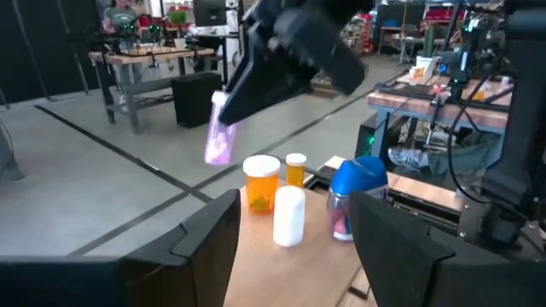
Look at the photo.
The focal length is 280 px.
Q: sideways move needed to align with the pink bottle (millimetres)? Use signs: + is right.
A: -61
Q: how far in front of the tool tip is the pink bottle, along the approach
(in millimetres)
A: 135
